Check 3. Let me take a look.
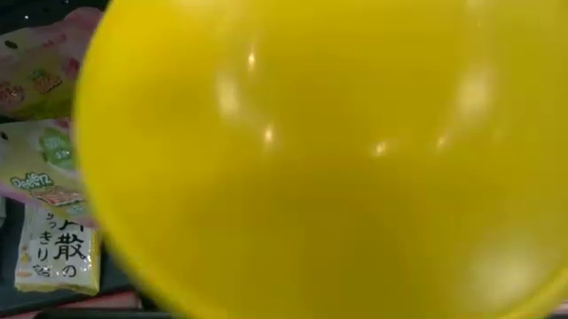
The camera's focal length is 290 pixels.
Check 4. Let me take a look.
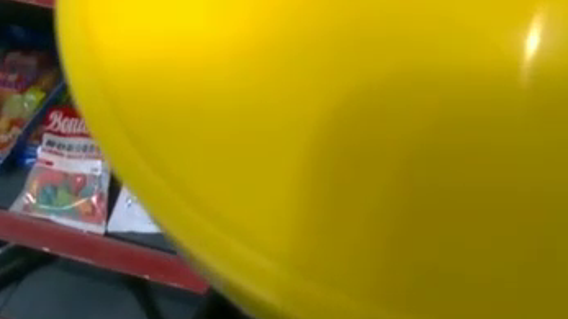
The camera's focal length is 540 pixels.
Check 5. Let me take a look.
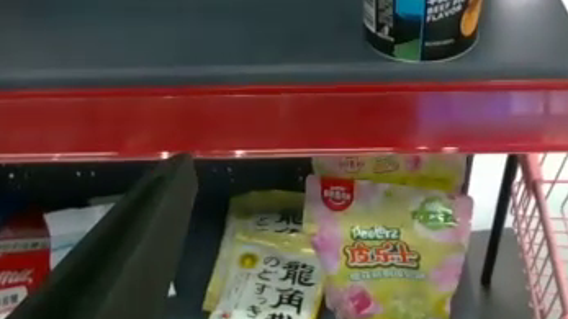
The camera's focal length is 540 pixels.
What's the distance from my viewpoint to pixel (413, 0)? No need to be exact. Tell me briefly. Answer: The depth is 10 inches.
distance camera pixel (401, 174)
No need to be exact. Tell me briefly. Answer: I'd say 22 inches.
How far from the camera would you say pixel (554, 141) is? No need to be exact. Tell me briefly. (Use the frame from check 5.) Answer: 11 inches.
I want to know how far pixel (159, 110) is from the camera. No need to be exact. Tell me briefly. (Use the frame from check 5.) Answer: 12 inches.
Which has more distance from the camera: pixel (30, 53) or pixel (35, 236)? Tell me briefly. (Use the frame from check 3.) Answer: Pixel (35, 236) is the farther one.
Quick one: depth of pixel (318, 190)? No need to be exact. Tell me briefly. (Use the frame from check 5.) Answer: I'd estimate 22 inches.
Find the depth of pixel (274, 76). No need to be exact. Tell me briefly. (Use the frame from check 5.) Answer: Its depth is about 11 inches.
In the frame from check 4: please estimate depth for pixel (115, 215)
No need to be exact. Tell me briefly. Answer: Pixel (115, 215) sits about 28 inches away.
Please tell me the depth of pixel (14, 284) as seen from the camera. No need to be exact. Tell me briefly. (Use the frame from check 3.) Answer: I'd say 16 inches.
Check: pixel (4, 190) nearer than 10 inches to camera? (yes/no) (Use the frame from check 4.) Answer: no
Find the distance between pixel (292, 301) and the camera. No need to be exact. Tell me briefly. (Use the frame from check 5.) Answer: 25 inches or so.
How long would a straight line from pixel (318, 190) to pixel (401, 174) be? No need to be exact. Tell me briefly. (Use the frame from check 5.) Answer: Close to 3 inches.
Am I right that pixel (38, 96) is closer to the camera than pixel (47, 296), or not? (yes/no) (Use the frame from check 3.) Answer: yes
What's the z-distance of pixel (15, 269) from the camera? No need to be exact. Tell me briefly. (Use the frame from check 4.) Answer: Looks like 45 inches.
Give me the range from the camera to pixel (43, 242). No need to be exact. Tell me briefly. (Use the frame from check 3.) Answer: Roughly 15 inches.
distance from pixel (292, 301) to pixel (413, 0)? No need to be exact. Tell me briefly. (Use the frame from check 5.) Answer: 18 inches
